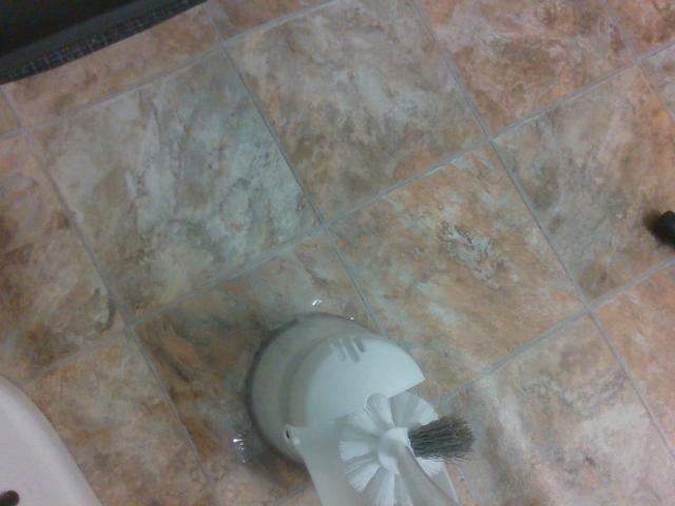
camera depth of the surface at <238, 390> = 56.7 cm
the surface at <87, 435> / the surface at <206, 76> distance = 33.5 cm
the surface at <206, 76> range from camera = 60.0 cm
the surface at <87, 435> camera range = 54.1 cm
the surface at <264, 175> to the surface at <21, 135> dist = 21.1 cm
